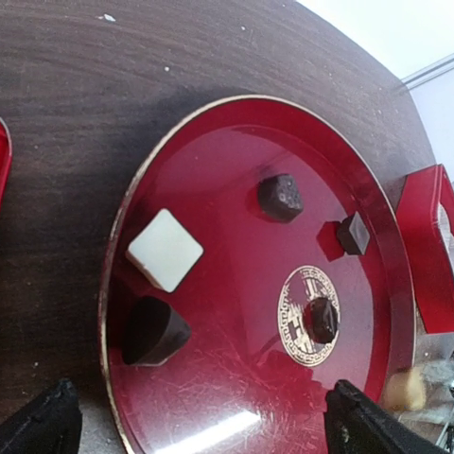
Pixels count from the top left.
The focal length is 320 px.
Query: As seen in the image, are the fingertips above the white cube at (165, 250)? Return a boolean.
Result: False.
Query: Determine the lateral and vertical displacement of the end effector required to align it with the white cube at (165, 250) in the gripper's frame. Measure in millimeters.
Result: Move 17 mm to the left and 25 mm up.
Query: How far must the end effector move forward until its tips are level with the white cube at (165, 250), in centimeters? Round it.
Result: Around 6 cm to go.
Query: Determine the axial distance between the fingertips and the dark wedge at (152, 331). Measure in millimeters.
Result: 30 mm.
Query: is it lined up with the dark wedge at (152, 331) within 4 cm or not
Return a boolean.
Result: True
